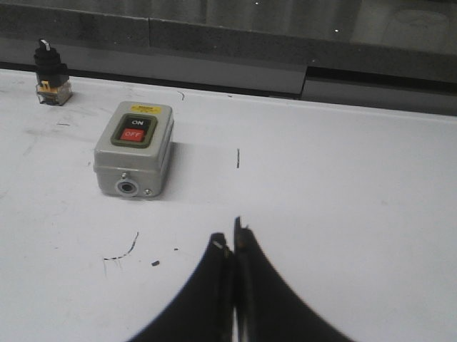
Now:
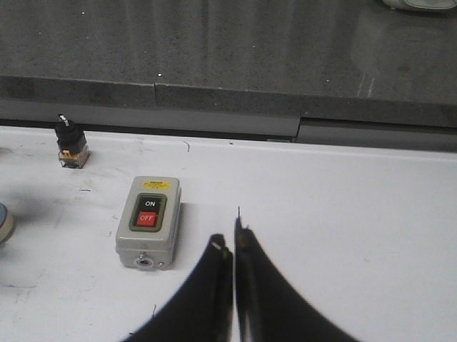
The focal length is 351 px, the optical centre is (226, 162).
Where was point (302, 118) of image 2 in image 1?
[308, 70]
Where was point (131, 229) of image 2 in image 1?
[113, 143]
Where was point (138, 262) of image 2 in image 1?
[120, 187]
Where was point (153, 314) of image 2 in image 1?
[134, 242]
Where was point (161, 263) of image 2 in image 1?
[148, 190]
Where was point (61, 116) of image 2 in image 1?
[42, 40]
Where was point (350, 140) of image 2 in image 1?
[358, 100]
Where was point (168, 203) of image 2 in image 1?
[158, 125]
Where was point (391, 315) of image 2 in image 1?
[417, 256]
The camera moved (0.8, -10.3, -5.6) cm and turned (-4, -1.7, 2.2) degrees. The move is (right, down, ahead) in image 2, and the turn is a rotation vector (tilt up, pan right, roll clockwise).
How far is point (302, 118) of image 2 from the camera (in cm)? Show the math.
In image 1: (308, 70)
Lens distortion: small
Corrected for the turn = (308, 70) rotated by (4, 1.7, -2.2) degrees = (317, 39)
Shift in y = 39 - 118 = -79 px
Pixels from centre = 39 - 162 = -123 px
Depth = (focal length * move down - pixels from centre * move ahead) / shift = (351 * (-10.3) - (-123) * (-5.6)) / (-79) = (-3615.3 - 688.8) / (-79) = -4304.1 / (-79) = 54.5 cm
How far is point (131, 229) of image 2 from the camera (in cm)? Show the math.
In image 1: (113, 143)
Lens distortion: small
Corrected for the turn = (113, 143) rotated by (4, 1.7, -2.2) degrees = (123, 123)
Shift in y = 123 - 229 = -106 px
Pixels from centre = 123 - 162 = -39 px
Depth = (focal length * move down - pixels from centre * move ahead) / shift = (351 * (-10.3) - (-39) * (-5.6)) / (-106) = (-3615.3 - 218.4) / (-106) = -3833.7 / (-106) = 36.2 cm
